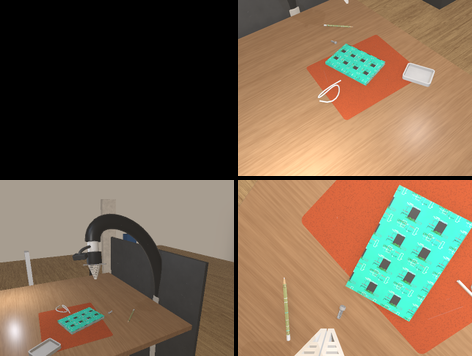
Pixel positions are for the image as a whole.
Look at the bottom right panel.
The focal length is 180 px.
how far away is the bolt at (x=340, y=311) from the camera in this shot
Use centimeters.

36.6 cm

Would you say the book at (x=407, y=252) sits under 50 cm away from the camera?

yes

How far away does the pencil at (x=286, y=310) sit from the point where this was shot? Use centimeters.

38.8 cm

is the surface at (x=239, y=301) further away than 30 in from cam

no

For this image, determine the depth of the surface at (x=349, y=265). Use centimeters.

35.7 cm

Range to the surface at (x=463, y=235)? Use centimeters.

30.4 cm

